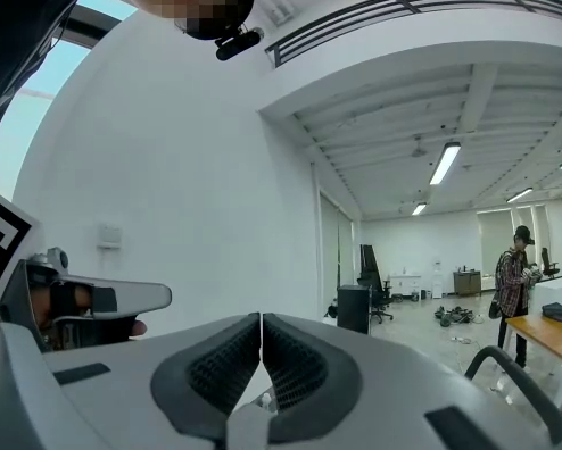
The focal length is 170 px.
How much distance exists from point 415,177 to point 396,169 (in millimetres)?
666

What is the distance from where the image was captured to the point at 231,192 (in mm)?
954

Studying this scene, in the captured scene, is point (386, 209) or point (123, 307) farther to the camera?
point (386, 209)

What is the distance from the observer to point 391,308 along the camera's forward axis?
388.8 cm

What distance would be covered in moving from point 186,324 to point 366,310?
6.533 feet

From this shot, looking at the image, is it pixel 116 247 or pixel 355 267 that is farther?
pixel 355 267

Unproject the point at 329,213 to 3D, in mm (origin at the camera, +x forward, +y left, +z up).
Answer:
(3223, -919, 227)

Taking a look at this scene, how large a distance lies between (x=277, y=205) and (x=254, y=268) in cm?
55.4

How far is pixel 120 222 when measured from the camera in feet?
1.50

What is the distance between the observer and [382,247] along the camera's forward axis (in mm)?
5061

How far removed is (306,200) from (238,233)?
1.12 metres

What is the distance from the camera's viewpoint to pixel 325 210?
3.06m

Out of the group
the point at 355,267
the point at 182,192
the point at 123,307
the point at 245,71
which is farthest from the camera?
the point at 355,267

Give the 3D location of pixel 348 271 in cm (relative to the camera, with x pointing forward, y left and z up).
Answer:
(432.4, -179.2, -119.6)

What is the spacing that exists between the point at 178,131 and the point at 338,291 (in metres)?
2.27

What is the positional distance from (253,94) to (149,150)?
109.9 centimetres

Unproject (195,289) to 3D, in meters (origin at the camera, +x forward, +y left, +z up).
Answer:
(0.691, 0.388, -0.295)

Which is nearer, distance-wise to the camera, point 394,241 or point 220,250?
point 220,250

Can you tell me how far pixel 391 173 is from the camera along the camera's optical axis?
2.79m

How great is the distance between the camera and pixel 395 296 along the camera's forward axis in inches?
179.76

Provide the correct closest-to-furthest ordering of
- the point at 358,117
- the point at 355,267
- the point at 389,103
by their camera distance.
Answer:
the point at 389,103 < the point at 358,117 < the point at 355,267

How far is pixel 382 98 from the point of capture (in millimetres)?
1323

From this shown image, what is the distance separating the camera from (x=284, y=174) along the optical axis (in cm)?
154.1
